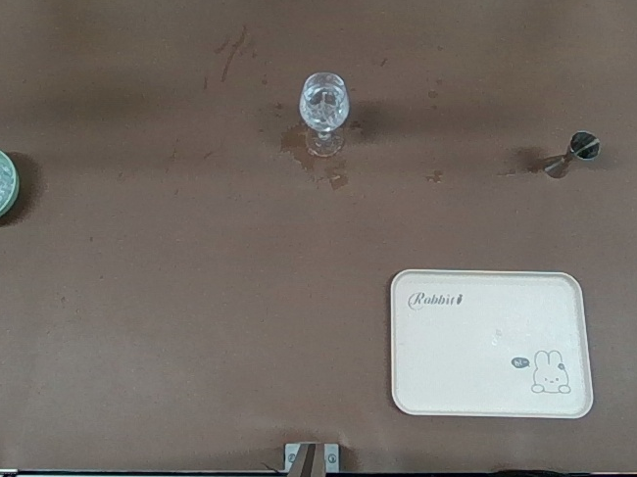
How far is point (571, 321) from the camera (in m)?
1.02
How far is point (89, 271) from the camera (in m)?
1.07
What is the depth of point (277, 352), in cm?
102.0
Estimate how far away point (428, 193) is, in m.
1.10
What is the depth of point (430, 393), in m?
0.99
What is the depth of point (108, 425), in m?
0.99
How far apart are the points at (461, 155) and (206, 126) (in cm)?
45.4
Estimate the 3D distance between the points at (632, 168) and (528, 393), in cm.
42.5
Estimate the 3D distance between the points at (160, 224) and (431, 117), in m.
0.51
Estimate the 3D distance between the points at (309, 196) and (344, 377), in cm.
29.8
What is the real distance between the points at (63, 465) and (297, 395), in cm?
36.3
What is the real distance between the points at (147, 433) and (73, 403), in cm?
12.6
